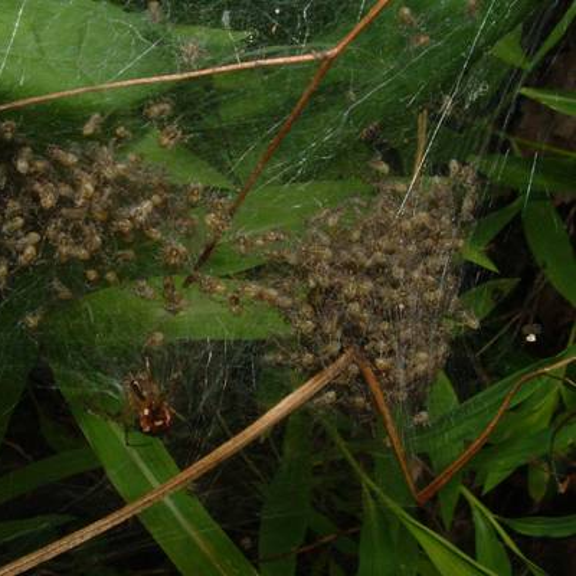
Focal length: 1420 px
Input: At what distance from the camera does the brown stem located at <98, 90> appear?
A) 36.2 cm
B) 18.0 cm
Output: B
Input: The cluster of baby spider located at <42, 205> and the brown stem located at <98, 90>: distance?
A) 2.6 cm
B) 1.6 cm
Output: B
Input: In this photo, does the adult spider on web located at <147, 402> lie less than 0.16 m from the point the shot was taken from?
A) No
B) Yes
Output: A
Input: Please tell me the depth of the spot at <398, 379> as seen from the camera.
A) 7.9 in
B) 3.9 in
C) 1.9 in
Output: A
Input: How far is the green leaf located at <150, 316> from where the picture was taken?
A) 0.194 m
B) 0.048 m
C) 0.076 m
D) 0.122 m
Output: A
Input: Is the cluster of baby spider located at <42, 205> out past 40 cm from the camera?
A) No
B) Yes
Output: A
